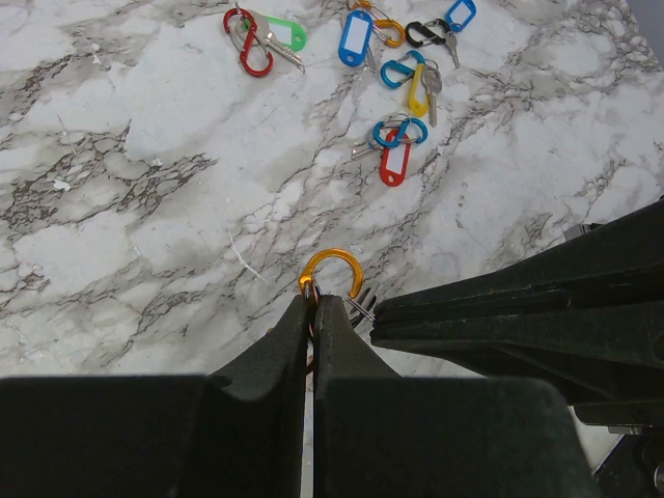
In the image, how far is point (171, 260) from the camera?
0.254 meters

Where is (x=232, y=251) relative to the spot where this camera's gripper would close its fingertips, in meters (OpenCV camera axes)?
(-0.061, -0.020, 0.120)

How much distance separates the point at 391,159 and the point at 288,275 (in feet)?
0.415

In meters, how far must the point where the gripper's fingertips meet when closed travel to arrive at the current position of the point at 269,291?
0.130

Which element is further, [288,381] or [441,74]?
[441,74]

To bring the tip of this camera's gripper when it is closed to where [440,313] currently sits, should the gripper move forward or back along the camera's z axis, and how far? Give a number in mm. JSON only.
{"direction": "back", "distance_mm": 23}

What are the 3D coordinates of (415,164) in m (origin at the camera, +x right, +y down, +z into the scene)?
(0.066, -0.074, 0.336)

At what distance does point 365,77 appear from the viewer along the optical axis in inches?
13.08

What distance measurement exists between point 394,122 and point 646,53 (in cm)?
39.5

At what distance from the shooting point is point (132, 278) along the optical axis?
9.61 inches

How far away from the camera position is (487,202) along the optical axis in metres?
0.357

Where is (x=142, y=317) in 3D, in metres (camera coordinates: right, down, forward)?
(-0.116, 0.038, 0.242)

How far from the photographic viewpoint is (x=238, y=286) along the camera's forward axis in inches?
10.48

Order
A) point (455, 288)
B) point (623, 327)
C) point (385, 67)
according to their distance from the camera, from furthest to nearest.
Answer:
point (385, 67) > point (455, 288) > point (623, 327)

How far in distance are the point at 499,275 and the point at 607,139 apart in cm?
42.1

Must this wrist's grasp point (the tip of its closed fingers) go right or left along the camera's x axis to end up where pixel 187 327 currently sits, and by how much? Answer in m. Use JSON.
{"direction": "left", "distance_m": 0.085}

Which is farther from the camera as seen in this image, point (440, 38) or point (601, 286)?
point (440, 38)

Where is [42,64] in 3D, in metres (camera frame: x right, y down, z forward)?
(-0.180, -0.116, 0.246)

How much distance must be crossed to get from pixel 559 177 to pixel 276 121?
0.931 ft

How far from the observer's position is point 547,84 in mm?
416

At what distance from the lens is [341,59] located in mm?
326

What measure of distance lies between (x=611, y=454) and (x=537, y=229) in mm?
211

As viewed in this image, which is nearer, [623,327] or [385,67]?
[623,327]

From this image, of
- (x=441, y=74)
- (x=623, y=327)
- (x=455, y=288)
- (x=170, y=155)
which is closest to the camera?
(x=623, y=327)

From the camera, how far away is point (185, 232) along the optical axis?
0.260m

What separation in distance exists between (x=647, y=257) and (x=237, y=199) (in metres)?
0.230

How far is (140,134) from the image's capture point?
26.0cm
